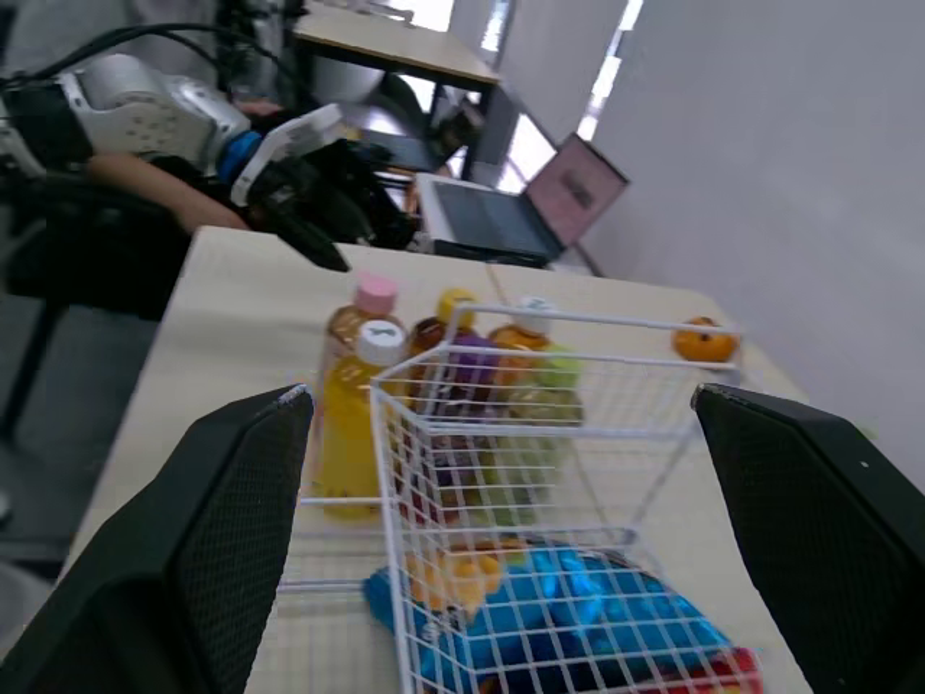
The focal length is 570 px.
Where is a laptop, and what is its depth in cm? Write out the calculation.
Pixel: (541, 220)
Opposite edges: (454, 235), (623, 176)
Span in pixels = √((623 − 454)² + (235 − 176)²) = 179 px
Actual span ≈ 36.0 cm
Distance = focal length × actual span ÷ span in pixels = 570 × 36.0 ÷ 179 = 114.6 cm
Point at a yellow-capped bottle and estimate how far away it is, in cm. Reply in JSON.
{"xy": [336, 476], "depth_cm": 41.4}
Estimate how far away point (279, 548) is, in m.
0.08
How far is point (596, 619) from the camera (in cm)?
32.6
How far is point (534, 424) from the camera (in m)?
0.41
